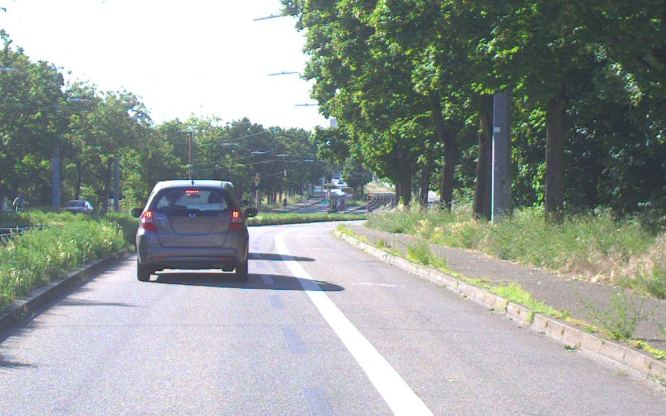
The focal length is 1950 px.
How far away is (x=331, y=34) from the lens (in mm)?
61250

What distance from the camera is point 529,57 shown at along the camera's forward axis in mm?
34917

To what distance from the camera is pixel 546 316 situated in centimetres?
2158

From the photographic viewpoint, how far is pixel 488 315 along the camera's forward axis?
22.9 metres

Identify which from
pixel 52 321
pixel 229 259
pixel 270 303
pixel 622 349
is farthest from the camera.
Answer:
pixel 229 259

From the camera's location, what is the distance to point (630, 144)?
172 ft

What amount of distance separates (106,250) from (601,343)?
16.4 meters

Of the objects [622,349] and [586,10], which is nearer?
[622,349]

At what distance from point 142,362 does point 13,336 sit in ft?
4.86

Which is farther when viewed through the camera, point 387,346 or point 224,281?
point 224,281

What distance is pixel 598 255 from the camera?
96.6ft

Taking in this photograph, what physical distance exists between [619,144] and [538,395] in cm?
4458

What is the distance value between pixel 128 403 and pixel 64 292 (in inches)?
431

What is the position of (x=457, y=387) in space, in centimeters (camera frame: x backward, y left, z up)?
(-1439, -91, -131)

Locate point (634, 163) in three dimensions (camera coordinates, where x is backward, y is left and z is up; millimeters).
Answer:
(-51675, -7924, 1176)

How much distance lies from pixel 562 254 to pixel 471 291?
4.69 meters

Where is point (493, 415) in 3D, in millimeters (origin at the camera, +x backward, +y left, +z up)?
(-12749, -1042, -1337)

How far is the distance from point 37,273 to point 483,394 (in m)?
10.3

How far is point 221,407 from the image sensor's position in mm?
12768

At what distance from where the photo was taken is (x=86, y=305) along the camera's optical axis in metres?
22.9

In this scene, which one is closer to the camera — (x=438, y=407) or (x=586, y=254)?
(x=438, y=407)

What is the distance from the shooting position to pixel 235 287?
2691 centimetres

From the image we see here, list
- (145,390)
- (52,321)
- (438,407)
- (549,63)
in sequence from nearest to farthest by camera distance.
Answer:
(438,407) < (145,390) < (52,321) < (549,63)
